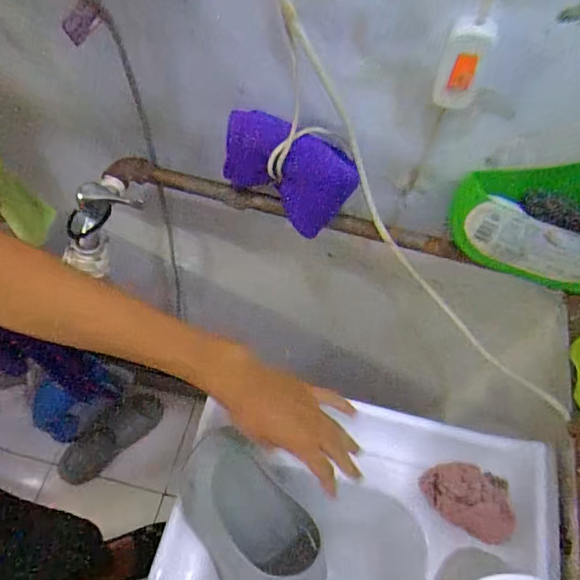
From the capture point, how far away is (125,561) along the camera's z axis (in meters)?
1.158

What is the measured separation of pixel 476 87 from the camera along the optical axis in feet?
1.300

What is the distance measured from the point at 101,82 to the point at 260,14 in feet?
0.694

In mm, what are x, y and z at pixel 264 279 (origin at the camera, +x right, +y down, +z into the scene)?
(-42, -18, 790)

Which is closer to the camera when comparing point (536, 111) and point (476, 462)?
point (536, 111)

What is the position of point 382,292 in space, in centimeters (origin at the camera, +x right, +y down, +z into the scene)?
(15.2, 0.5, 78.4)

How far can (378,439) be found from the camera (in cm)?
57.9

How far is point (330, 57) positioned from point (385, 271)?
37.4 centimetres

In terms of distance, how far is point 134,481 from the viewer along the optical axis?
1.269 m

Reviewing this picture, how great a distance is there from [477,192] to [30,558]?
0.818m

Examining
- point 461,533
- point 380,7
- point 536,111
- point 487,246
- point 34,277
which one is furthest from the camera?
point 461,533

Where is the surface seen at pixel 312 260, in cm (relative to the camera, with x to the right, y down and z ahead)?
(3.4, -4.5, 72.2)

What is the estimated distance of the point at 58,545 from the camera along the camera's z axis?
0.771m

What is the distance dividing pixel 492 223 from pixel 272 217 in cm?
29.0

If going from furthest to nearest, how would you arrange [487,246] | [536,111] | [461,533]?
[461,533] → [487,246] → [536,111]

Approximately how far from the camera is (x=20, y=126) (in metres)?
0.561

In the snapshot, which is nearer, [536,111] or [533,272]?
[536,111]

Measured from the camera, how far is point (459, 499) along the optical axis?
1.698 feet

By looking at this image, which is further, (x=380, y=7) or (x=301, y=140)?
(x=301, y=140)

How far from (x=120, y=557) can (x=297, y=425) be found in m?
0.985

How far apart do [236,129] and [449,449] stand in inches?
17.08

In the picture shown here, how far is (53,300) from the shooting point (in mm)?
340

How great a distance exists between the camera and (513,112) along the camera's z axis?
1.376ft
